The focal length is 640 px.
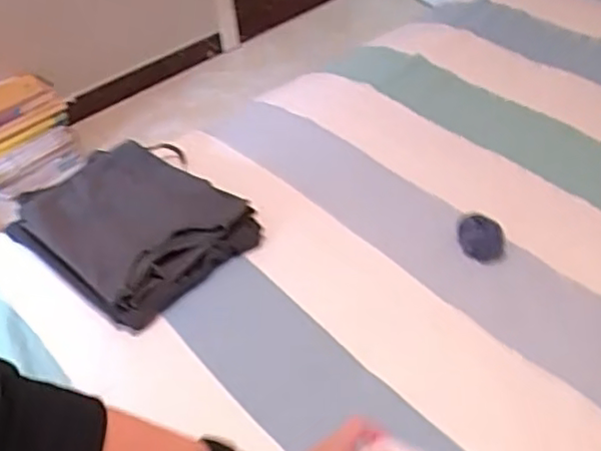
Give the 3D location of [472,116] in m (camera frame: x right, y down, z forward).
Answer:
(0.299, -0.189, 1.124)

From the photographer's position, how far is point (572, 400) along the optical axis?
715 millimetres

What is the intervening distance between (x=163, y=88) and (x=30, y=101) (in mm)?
596

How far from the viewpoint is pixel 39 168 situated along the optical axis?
2.038 meters

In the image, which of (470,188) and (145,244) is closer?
(145,244)

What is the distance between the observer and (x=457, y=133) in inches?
43.54

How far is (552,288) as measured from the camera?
837 millimetres

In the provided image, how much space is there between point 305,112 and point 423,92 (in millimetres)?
219

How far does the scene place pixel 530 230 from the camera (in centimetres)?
101.2

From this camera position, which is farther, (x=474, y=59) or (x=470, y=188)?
(x=474, y=59)

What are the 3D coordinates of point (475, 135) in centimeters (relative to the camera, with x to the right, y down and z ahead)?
(30.0, -15.4, 110.5)

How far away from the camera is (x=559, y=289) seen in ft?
2.712

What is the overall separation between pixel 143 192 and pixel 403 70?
554 mm

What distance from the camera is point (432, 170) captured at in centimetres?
104.9

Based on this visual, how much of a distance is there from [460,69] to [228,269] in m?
0.649

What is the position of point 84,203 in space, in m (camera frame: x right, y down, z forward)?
(-0.332, -0.033, 0.989)

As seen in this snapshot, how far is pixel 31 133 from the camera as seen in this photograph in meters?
2.002

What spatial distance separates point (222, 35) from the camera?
2.512 meters

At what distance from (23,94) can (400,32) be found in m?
1.239

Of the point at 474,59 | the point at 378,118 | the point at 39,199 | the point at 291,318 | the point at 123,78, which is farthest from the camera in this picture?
the point at 123,78

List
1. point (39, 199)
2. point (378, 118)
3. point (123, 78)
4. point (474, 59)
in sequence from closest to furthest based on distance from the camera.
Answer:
point (39, 199)
point (378, 118)
point (474, 59)
point (123, 78)

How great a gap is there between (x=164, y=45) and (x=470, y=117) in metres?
1.569
